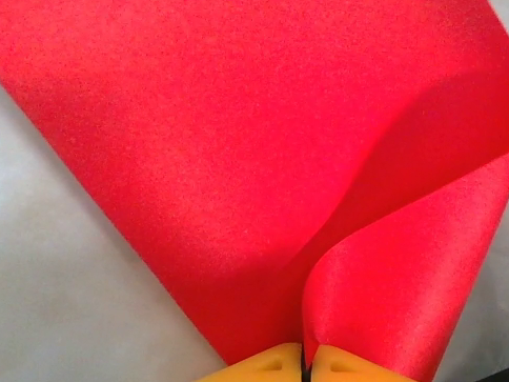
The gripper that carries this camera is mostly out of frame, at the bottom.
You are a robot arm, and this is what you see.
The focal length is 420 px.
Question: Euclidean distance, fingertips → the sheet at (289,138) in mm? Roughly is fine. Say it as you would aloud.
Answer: Fifty-one millimetres.

